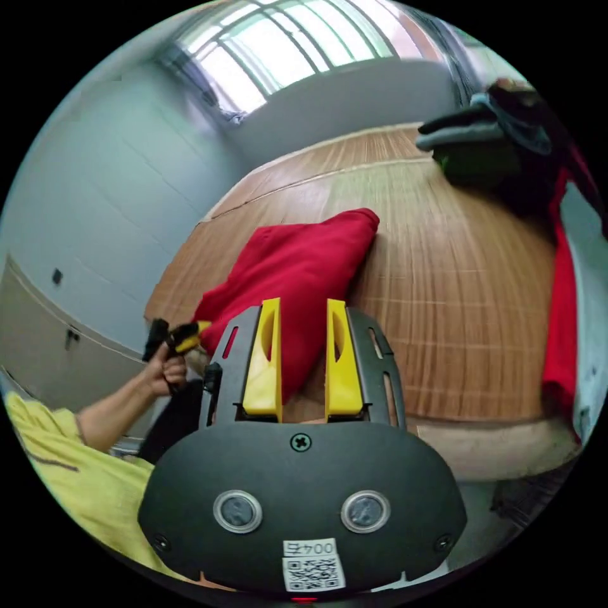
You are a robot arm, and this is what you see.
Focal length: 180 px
I need the actual distance from the spot at x=444, y=254 to the spot at x=210, y=184, not the on-screen one.
A) 234.9 cm
B) 453.9 cm
A) 234.9 cm
Estimate how far from the lens the spot at x=444, y=254 is.
A) 26.6 cm
B) 57.2 cm
A) 26.6 cm
What's the depth to the spot at x=361, y=456?
A) 1.9 cm
B) 4.0 cm
B) 4.0 cm
What's the distance between the spot at x=361, y=456 and the spot at x=424, y=289?
A) 222.9 cm
B) 30.0 cm
C) 114.2 cm
D) 58.5 cm
B) 30.0 cm
I'd like the distance from the camera to the spot at x=424, y=289.
A) 26.1 cm
B) 50.9 cm
A) 26.1 cm
what's the real distance the spot at x=278, y=194 to the spot at x=374, y=306
A) 29.5 cm
B) 72.6 cm
C) 46.3 cm
B) 72.6 cm
